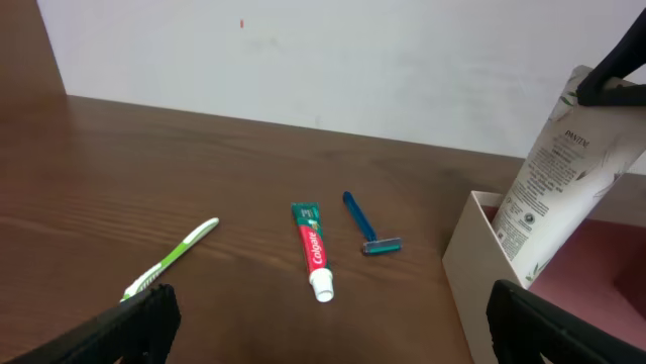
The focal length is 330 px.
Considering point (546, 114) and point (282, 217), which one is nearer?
point (282, 217)

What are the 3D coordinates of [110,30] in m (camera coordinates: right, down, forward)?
(-0.375, -0.265, 0.565)

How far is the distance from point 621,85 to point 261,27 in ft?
1.586

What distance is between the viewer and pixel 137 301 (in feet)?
0.254

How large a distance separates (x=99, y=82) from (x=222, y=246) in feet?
1.636

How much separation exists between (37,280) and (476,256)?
1.251 feet

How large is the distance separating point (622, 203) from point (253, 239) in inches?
22.18

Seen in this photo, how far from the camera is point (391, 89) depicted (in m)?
0.568

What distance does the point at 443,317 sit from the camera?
0.967 ft

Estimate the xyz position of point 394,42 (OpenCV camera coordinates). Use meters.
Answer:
(0.110, -0.226, 0.527)

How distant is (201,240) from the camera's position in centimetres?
34.6

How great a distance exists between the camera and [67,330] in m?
0.249

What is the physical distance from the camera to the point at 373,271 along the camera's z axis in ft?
1.095

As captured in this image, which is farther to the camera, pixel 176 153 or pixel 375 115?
pixel 375 115

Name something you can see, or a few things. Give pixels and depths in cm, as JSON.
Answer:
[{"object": "white tube", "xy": [567, 166], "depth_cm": 22.1}]

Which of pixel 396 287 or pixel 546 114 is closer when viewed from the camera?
pixel 396 287

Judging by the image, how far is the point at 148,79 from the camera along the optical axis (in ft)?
1.984

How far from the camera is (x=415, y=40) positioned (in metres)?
0.522
